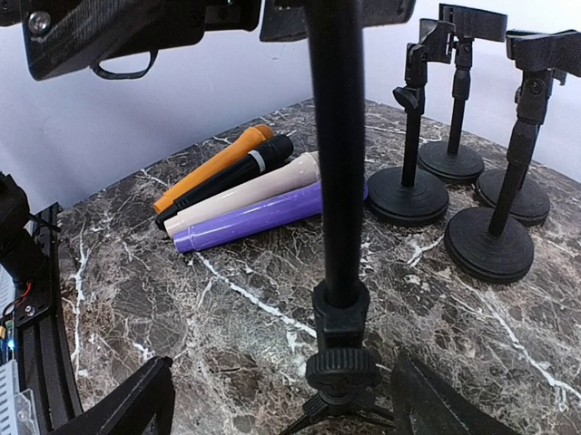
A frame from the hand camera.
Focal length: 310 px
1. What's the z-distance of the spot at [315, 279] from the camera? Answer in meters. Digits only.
0.301
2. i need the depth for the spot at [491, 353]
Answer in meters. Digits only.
0.204
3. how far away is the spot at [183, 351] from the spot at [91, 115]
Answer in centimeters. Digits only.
47.5
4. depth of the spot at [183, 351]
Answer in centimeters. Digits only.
25.3
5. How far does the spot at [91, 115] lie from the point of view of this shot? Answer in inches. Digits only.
19.2
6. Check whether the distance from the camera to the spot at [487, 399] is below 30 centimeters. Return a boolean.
True
